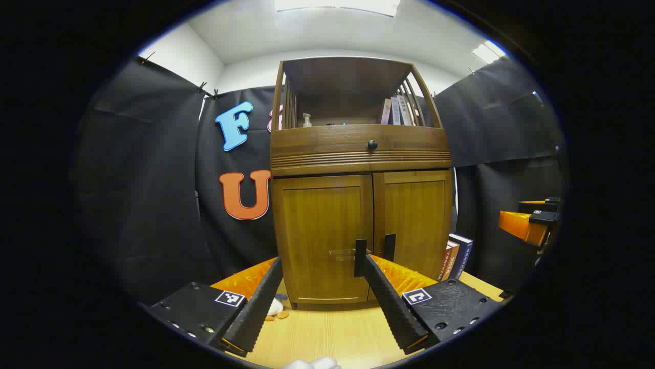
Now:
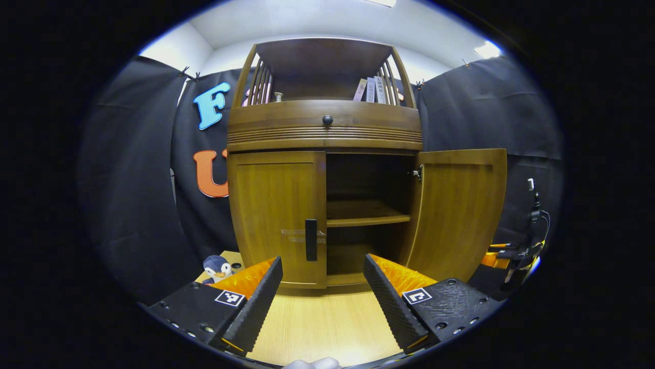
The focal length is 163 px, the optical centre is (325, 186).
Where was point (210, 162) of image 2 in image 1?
[237, 184]
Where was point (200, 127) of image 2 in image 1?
[225, 148]
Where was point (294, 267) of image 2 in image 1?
[338, 284]
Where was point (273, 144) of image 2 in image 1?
[321, 169]
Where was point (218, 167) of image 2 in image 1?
[246, 190]
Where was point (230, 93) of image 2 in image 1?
[254, 113]
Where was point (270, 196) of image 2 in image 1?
[319, 220]
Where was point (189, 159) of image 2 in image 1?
[214, 181]
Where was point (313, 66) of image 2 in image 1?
[337, 86]
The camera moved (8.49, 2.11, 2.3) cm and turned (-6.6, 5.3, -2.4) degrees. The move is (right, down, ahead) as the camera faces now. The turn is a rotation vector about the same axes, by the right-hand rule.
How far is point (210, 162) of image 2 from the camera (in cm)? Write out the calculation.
Same point in image 1: (237, 184)
Lens distortion: too large to triangulate
Depth: about 74.5 cm
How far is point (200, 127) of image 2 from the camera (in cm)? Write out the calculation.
Same point in image 1: (225, 148)
Lens distortion: too large to triangulate
Depth: about 69.3 cm
